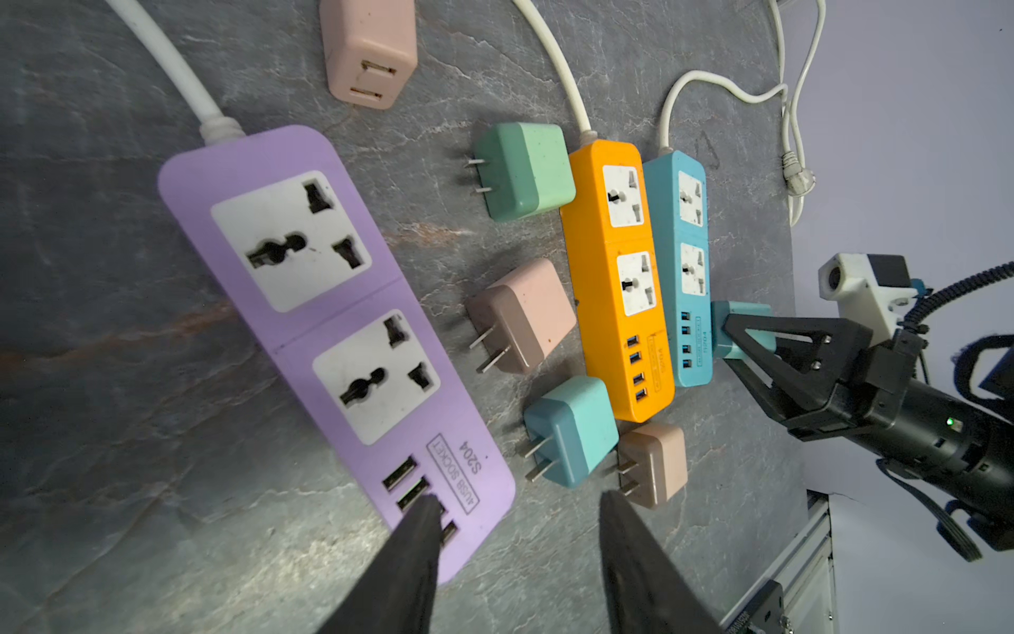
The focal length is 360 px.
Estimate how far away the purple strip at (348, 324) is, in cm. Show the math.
True size: about 15.7 cm
Edges: (227, 143), (489, 533)
Size in the image = sqrt((489 - 227)^2 + (533 - 143)^2) = 470 px
Distance from the camera = focal length * true size / size in the image = 360 * 15.7 / 470 = 12.0 cm
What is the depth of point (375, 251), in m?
0.128
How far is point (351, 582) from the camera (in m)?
0.145
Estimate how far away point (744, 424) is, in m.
0.370
